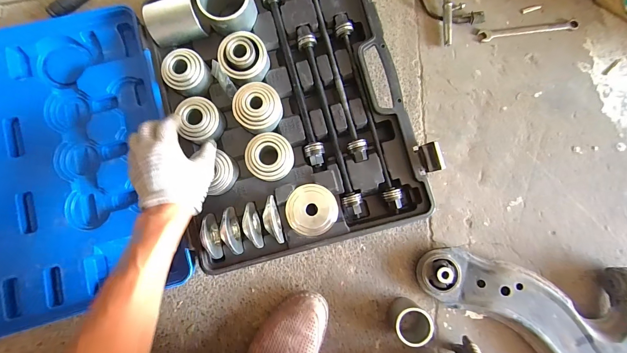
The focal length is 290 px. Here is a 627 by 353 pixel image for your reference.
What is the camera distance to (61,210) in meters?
0.489

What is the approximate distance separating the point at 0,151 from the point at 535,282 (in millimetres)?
935

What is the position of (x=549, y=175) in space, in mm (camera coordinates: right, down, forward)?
(431, -2, 521)

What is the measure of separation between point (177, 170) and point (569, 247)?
0.663 meters

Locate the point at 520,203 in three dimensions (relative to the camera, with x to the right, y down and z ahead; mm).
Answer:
(372, 49, 515)

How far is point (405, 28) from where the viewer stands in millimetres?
551

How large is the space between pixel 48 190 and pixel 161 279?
1.064 feet

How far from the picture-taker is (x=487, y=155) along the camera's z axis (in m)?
0.528

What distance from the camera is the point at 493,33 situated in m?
0.539

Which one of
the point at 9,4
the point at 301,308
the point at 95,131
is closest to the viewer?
the point at 301,308

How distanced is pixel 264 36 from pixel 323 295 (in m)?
0.468

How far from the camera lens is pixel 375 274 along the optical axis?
0.504 m

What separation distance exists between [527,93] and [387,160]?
12.04 inches

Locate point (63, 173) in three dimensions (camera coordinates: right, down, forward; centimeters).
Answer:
(-43.5, -0.6, 49.9)

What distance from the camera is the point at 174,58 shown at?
1.530 ft

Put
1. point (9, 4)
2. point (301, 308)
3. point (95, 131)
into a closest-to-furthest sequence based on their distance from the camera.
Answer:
point (301, 308)
point (95, 131)
point (9, 4)

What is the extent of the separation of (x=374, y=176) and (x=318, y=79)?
0.194 metres

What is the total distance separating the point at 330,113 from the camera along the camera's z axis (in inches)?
19.41

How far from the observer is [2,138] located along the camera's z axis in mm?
498

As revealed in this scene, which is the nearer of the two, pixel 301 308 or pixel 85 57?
pixel 301 308

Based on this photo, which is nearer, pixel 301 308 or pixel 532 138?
pixel 301 308

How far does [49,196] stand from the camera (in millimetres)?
493

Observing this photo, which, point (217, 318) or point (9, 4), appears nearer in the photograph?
point (217, 318)
